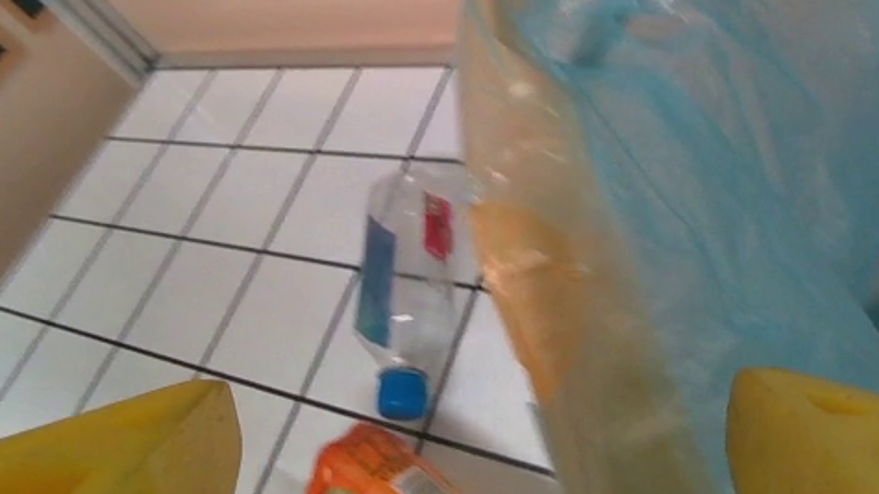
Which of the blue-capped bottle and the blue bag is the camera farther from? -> blue-capped bottle
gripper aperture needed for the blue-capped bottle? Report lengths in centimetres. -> 5.9
